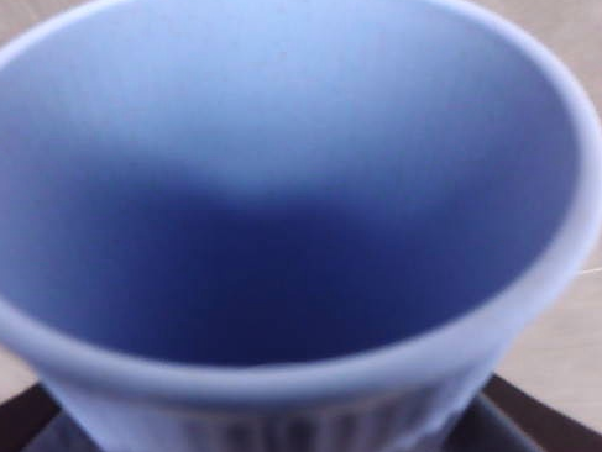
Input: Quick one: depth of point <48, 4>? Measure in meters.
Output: 0.205 m
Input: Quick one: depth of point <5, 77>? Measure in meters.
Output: 0.086 m
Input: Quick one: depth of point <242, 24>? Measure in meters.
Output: 0.108 m
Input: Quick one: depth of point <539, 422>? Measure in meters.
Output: 0.098 m
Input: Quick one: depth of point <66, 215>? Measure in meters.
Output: 0.099 m
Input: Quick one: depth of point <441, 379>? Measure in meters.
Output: 0.061 m
